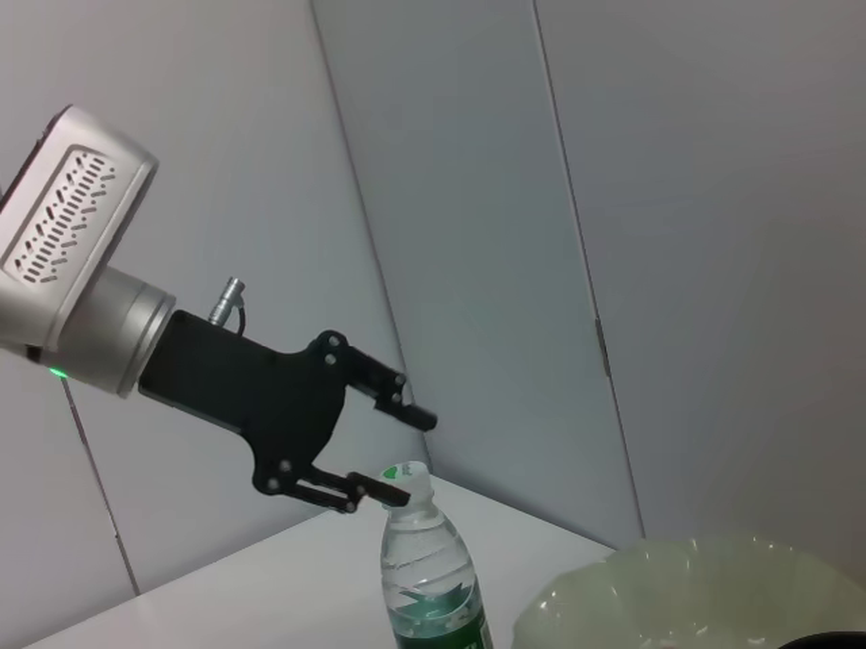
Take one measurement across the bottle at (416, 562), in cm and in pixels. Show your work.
Actual size ≈ 5.4 cm
Edge pixels: (381, 570), (467, 551)
Apparent size = √((467 − 381)² + (570 − 551)²) = 88 px
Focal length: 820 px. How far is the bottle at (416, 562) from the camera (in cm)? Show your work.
Distance from the camera = focal length × actual size ÷ apparent size = 820 × 5.4 ÷ 88 = 50.3 cm
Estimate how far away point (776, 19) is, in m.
0.423
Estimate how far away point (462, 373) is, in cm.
85.2
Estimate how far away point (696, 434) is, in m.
0.571
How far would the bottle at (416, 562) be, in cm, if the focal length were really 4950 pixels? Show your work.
Distance from the camera = focal length × actual size ÷ apparent size = 4950 × 5.4 ÷ 88 = 303.8 cm
